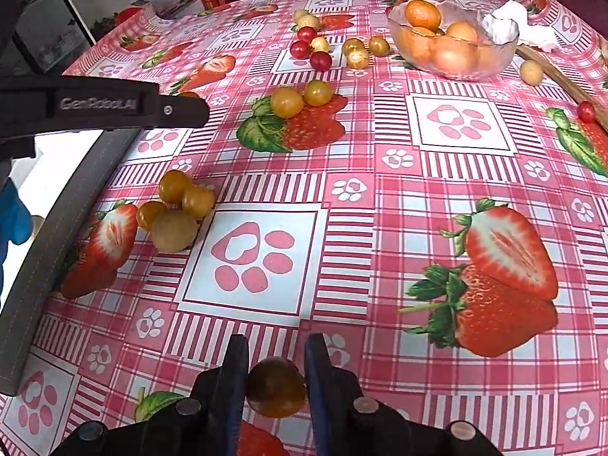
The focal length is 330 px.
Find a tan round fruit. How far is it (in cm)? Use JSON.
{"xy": [175, 229], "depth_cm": 17.7}
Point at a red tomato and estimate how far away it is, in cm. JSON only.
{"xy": [298, 48], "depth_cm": 27.6}
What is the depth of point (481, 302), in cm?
12.7
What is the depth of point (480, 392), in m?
0.108
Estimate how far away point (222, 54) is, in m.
0.347
